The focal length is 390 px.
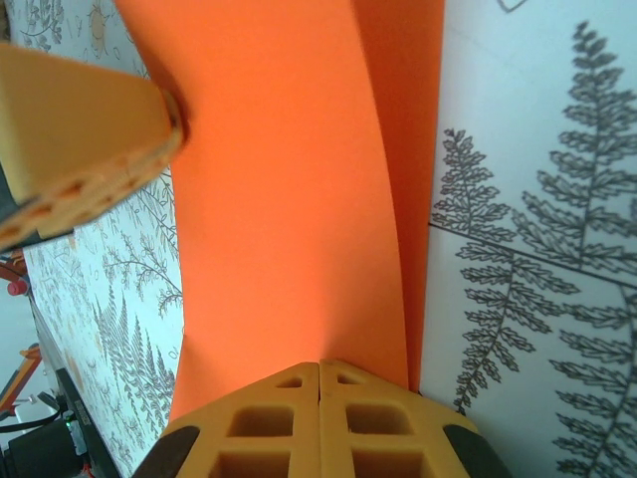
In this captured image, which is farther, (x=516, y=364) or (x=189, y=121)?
(x=189, y=121)

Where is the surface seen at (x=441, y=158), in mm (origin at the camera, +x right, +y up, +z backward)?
(19, 12, -61)

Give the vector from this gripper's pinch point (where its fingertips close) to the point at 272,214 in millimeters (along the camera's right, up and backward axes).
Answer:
(-12, 40, -1)

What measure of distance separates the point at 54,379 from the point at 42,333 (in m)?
0.073

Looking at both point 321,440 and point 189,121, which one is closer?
point 321,440

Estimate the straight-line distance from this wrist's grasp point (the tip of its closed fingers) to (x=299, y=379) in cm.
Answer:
1.3

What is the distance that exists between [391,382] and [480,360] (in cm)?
2.1

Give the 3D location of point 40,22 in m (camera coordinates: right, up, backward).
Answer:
(-0.147, 0.114, -0.205)

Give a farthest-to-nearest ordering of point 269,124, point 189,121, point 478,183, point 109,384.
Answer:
1. point 109,384
2. point 189,121
3. point 269,124
4. point 478,183

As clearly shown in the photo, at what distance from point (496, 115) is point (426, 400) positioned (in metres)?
0.050

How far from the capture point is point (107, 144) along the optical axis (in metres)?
0.097

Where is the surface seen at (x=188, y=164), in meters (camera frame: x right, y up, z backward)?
(-0.040, 0.022, -0.119)

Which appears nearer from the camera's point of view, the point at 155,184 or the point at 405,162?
the point at 405,162

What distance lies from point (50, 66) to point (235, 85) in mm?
41

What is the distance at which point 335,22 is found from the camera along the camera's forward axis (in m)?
0.068

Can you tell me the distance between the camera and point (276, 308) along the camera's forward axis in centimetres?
10.3

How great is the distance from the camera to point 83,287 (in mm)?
284

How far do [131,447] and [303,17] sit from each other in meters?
0.327

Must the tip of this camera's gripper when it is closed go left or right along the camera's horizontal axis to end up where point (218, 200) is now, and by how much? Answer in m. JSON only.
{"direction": "left", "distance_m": 0.029}

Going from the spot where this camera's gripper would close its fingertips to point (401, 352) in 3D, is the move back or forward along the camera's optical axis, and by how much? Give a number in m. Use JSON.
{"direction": "back", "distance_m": 0.019}

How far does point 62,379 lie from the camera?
18.47 inches

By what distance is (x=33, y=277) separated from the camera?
49.8 cm

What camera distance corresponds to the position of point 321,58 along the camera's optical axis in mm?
72

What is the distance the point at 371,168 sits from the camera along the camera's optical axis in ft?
0.227

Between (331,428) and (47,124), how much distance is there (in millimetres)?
88

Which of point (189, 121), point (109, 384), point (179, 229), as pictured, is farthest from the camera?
point (109, 384)

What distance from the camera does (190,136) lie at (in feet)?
0.375
